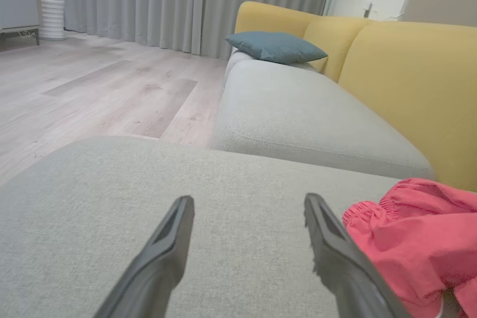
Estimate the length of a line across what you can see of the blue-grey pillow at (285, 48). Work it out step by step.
True span ≈ 64.0 cm
Opposite edges: (225, 39), (326, 54)
Span in the image = √((326 - 225)² + (54 - 39)²) = 102 px
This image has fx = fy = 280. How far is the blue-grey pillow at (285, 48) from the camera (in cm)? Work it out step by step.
Depth = focal length × true span / span in the image = 280 × 64.0 / 102 = 175.7 cm
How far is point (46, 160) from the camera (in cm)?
37.3
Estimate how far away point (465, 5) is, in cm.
114.6
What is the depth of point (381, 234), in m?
0.24
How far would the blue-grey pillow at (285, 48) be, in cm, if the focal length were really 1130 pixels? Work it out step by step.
Depth = focal length × true span / span in the image = 1130 × 64.0 / 102 = 709.0 cm
